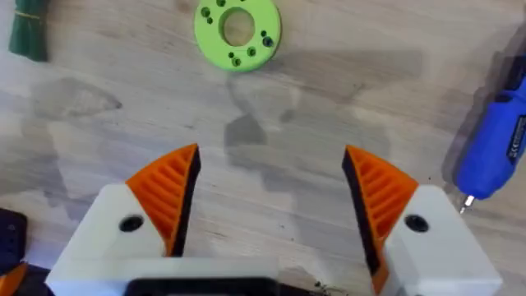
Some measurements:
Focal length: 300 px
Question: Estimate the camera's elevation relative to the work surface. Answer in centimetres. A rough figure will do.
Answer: 35 cm

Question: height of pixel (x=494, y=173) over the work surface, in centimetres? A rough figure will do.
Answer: 4 cm

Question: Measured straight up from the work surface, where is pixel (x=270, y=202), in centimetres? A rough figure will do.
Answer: 0 cm

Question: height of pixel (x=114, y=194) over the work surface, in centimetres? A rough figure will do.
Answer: 23 cm

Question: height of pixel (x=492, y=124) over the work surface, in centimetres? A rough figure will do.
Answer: 3 cm

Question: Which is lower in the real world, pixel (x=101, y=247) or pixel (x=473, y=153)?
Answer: Pixel (x=473, y=153)

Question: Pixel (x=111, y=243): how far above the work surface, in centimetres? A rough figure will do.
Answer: 25 cm

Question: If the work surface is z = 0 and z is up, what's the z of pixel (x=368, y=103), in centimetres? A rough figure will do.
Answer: 0 cm

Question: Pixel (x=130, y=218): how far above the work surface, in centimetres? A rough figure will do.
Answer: 24 cm

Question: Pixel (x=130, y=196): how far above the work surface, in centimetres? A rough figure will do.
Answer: 23 cm

